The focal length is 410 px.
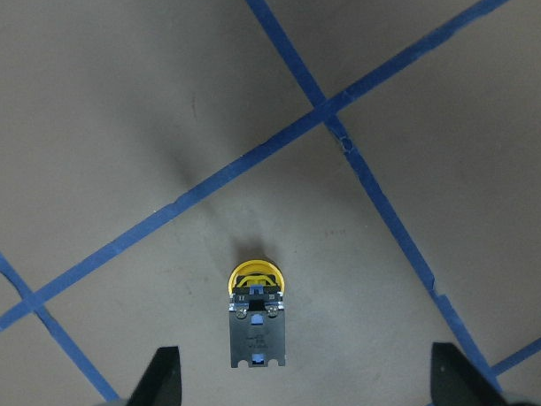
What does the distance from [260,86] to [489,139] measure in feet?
0.50

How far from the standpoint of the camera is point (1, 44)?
0.820 ft

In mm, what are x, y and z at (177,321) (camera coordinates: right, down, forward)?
(-66, 84, 294)

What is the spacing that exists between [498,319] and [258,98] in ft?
0.77

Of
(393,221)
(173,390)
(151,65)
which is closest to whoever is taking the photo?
(173,390)

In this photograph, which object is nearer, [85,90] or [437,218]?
[85,90]

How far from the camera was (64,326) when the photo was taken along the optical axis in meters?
0.29

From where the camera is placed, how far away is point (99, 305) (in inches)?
11.40

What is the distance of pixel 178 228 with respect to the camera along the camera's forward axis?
27.9cm

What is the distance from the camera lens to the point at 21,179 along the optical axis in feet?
0.88

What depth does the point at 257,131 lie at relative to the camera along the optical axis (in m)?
0.27

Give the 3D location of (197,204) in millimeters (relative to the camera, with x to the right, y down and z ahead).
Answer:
(-48, 1, 276)

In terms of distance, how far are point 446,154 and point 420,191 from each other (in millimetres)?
30

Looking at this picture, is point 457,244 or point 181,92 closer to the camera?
point 181,92

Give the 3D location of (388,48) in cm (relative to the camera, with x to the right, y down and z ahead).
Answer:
(7.3, -9.6, 25.7)

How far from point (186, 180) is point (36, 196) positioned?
9.8cm

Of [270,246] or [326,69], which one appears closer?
[326,69]

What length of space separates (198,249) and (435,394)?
0.18 meters

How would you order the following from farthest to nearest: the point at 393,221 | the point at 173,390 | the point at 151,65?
the point at 393,221 → the point at 151,65 → the point at 173,390

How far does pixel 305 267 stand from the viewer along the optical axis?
0.942ft

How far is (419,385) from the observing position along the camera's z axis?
0.31m

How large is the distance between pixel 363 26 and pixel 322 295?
17.9 cm

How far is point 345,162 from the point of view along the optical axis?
0.27m
